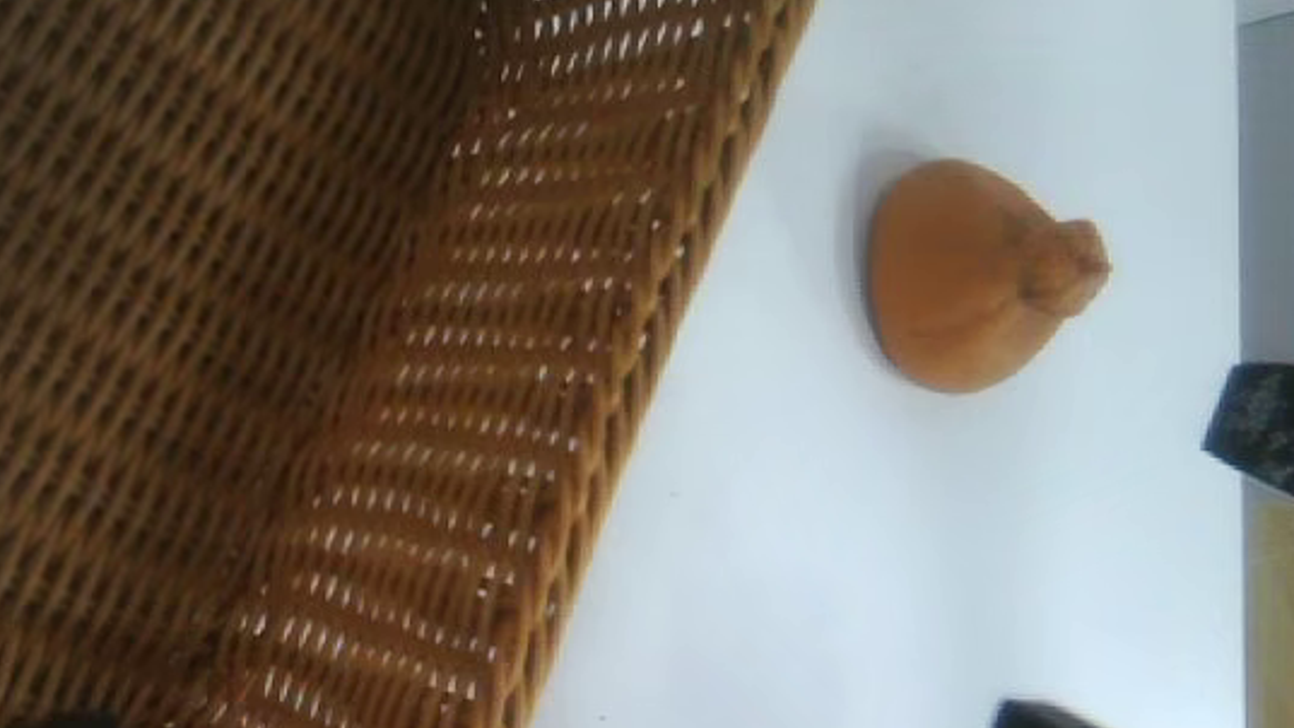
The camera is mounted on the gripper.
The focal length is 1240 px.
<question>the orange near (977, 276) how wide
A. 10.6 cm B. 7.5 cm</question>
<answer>B.</answer>
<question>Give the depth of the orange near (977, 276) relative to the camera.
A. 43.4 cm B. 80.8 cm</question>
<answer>A.</answer>
